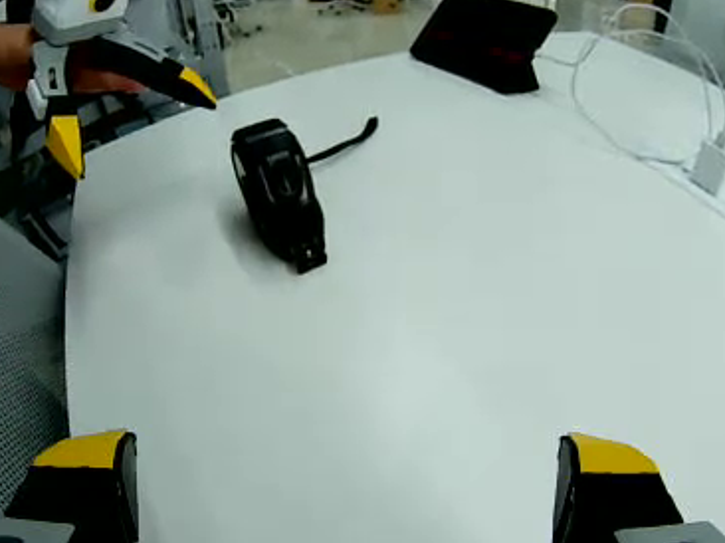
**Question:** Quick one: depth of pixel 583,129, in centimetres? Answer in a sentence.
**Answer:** The depth of pixel 583,129 is 42.7cm.

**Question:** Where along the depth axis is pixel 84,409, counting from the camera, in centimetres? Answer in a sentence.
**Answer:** From the viewpoint of this photo, pixel 84,409 is 21.6cm away.

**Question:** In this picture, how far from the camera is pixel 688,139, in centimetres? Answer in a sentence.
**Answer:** Looking through the camera, pixel 688,139 is about 41.4cm away.

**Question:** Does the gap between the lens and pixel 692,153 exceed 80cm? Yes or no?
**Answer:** no

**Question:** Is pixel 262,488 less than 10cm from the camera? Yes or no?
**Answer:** no

